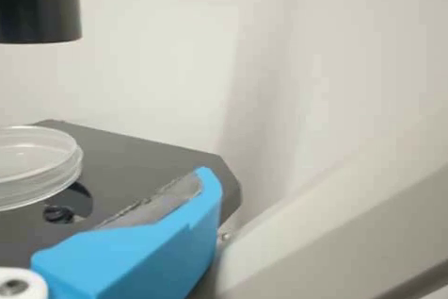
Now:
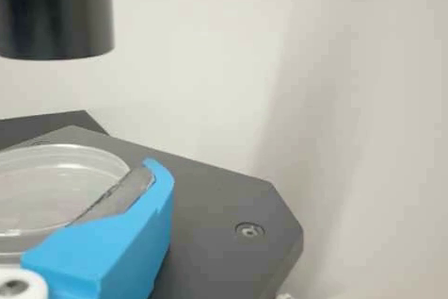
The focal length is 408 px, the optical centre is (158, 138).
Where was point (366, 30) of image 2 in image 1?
[307, 10]
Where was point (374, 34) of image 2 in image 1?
[314, 13]
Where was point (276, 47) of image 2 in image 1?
[234, 31]
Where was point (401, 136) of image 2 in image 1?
[341, 101]
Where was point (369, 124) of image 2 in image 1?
[315, 94]
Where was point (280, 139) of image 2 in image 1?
[243, 114]
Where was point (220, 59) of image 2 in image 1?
[188, 46]
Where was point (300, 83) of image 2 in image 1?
[256, 62]
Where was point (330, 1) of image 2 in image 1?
out of view
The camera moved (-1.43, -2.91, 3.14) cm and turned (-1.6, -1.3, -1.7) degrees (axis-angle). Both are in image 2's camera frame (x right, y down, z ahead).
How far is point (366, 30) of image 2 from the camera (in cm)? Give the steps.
Match in image 1: (307, 10)
Lens distortion: small
With the camera's turn undone = (307, 10) rotated by (1.6, 1.3, 1.7) degrees = (323, 1)
Disparity in x = 323 - 366 = -43 px
Pixels from centre = 323 - 158 = 165 px
Depth = (focal length · move right - pixels from centre · move ahead) / disparity = (408 · (-1.43) - 165 · 3.14) / (-43) = (-583.44 - 518.1) / (-43) = -1101.54 / (-43) = 25.6 cm
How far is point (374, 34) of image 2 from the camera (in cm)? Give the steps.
Match in image 1: (314, 13)
Lens distortion: small
With the camera's turn undone = (314, 13) rotated by (1.6, 1.3, 1.7) degrees = (330, 4)
Disparity in x = 330 - 374 = -44 px
Pixels from centre = 330 - 158 = 172 px
Depth = (focal length · move right - pixels from centre · move ahead) / disparity = (408 · (-1.43) - 172 · 3.14) / (-44) = (-583.44 - 540.08) / (-44) = -1123.52 / (-44) = 25.5 cm
